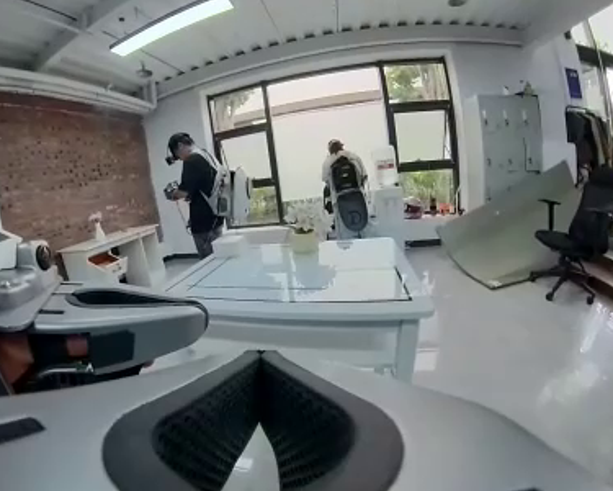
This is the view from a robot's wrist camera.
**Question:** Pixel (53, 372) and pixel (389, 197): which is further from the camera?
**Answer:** Pixel (389, 197)

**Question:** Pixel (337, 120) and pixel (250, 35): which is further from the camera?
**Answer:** Pixel (337, 120)

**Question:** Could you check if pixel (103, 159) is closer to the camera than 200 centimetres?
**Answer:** No

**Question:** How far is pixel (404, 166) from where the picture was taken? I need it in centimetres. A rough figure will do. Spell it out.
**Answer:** Three hundred thirty-seven centimetres

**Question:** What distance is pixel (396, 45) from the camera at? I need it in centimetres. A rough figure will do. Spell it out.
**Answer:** Two hundred sixty-two centimetres

